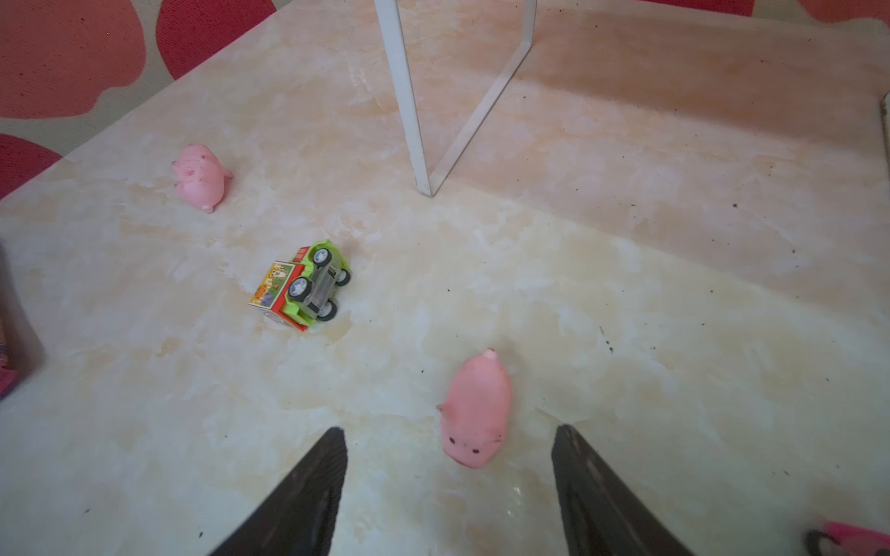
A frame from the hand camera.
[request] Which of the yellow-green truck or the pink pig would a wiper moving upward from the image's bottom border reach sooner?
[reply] The pink pig
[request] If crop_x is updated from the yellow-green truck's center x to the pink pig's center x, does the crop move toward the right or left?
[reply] Right
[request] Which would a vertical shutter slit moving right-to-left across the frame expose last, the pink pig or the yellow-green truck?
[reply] The yellow-green truck
